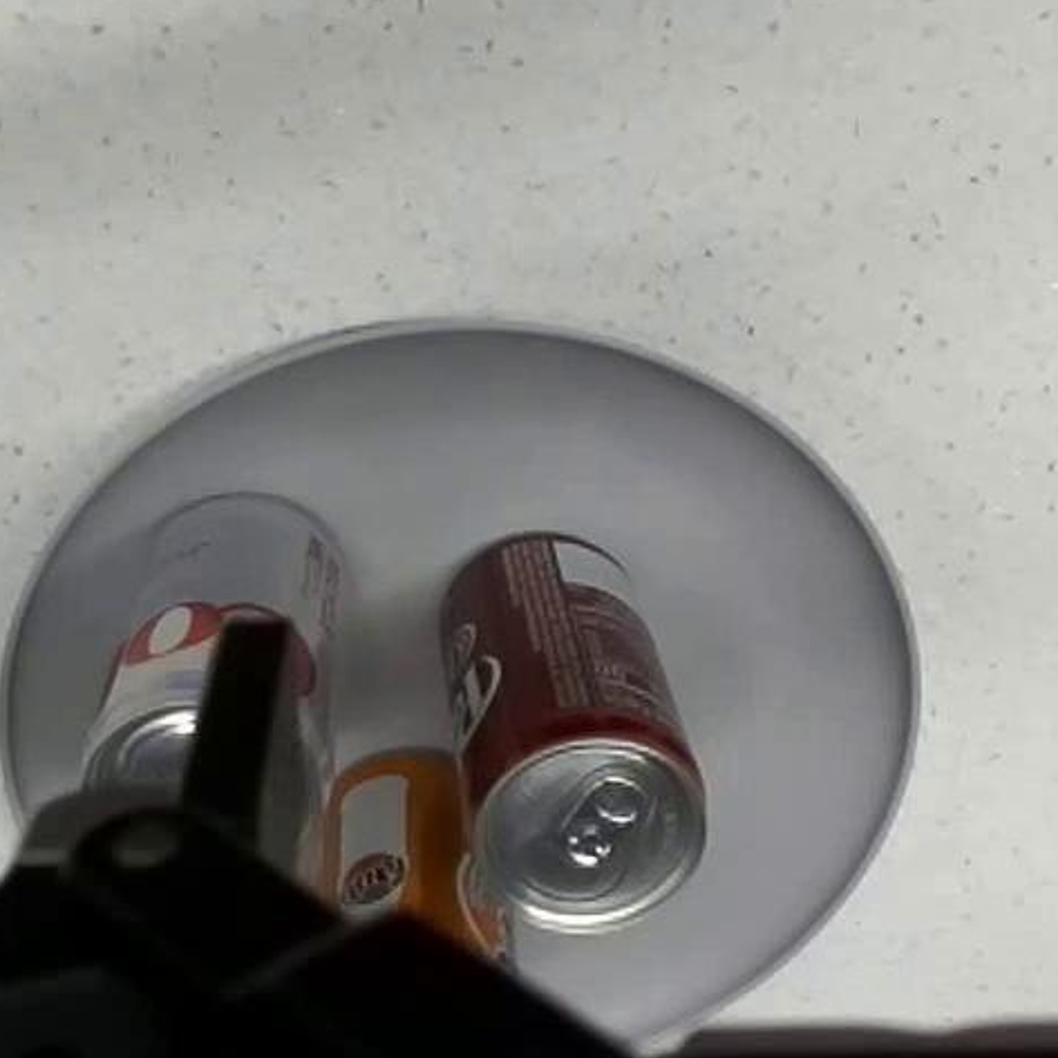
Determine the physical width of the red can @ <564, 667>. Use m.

0.052 metres.

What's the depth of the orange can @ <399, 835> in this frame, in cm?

45.0 centimetres.

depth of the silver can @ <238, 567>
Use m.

0.409 metres.

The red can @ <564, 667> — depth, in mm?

388 millimetres.

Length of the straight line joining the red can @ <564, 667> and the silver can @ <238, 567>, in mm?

86 millimetres.

